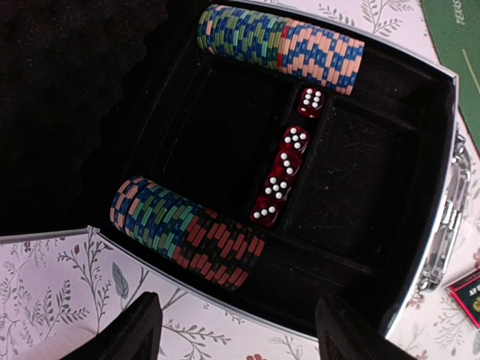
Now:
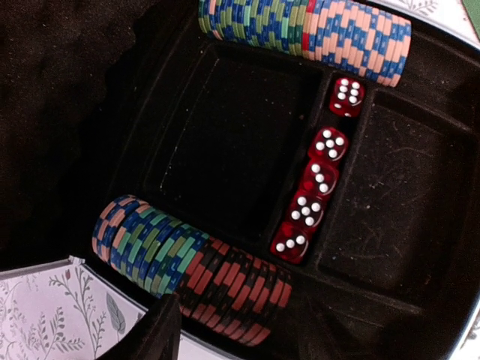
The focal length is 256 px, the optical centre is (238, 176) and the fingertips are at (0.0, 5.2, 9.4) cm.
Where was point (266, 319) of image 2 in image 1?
[245, 264]
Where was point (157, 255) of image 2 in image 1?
[164, 218]
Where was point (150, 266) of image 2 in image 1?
[158, 227]
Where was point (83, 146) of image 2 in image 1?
[103, 137]
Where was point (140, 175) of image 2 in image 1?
[148, 161]
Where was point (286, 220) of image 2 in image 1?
[261, 195]
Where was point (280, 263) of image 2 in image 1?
[256, 227]
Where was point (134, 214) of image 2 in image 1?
[146, 189]
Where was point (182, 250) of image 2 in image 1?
[183, 214]
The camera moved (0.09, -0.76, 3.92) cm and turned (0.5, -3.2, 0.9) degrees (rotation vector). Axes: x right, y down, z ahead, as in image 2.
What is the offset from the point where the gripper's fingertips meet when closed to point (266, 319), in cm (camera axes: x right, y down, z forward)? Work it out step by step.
Same point in image 1: (245, 264)
Lens distortion: too large to triangulate
Depth by eye ≈ 8.8 cm
Right of the camera ≈ 1.1 cm
Down from the camera ≈ 5.5 cm
From the fingertips = (right, down, depth) − fingertips = (1.1, 5.5, 8.8) − (0.0, 5.2, 9.4) = (1.1, 0.3, -0.6) cm
Would the fingertips close on that exact spot? yes
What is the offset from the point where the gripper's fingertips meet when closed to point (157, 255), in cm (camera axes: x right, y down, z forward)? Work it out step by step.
Same point in image 1: (164, 218)
Lens distortion: too large to triangulate
Depth by eye ≈ 10.1 cm
Right of the camera ≈ -3.4 cm
Down from the camera ≈ 3.3 cm
From the fingertips = (right, down, depth) − fingertips = (-3.4, 3.3, 10.1) − (0.0, 5.2, 9.4) = (-3.4, -1.9, 0.7) cm
Would the fingertips close on that exact spot? maybe
